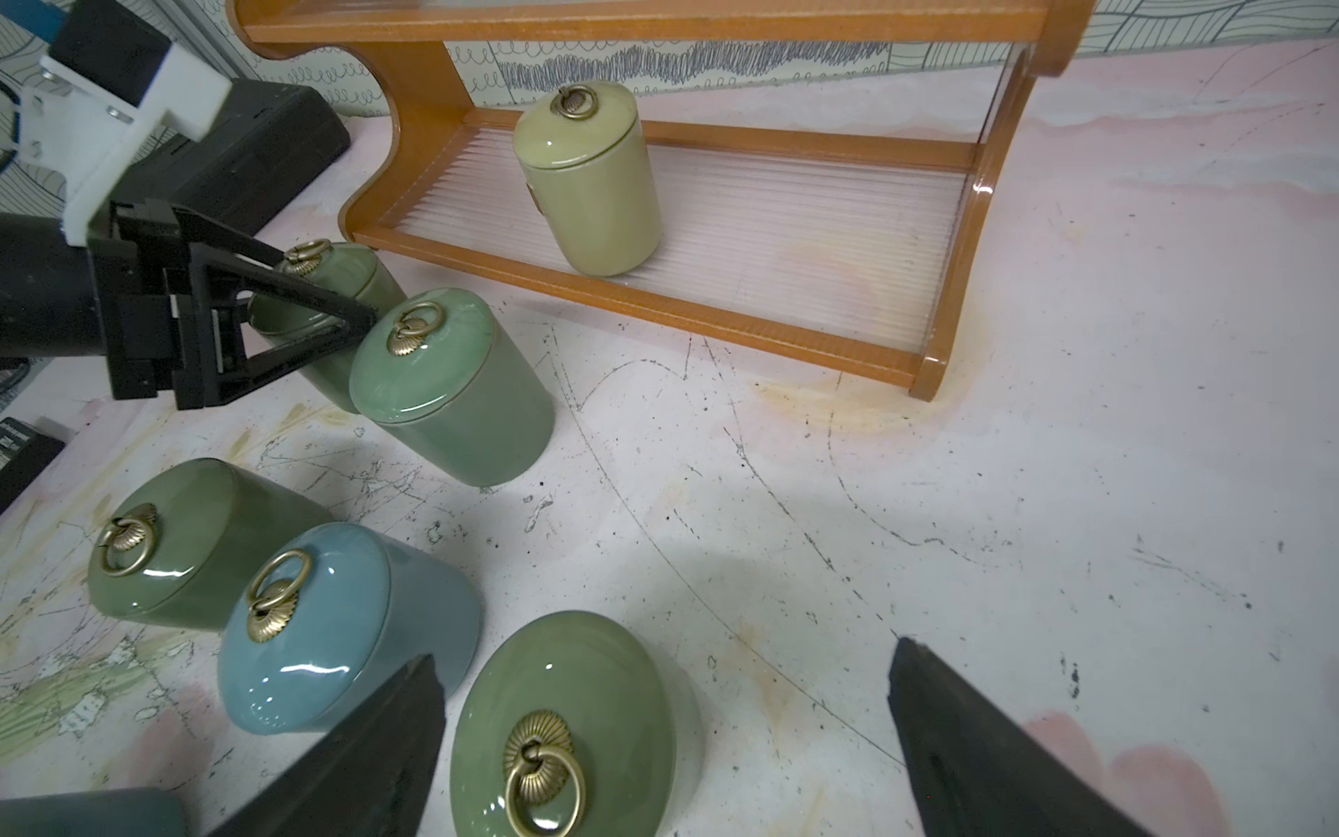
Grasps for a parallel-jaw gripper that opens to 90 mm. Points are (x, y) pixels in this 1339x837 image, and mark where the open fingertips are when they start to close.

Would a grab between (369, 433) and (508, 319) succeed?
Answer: Yes

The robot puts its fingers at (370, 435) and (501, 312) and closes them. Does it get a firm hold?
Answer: Yes

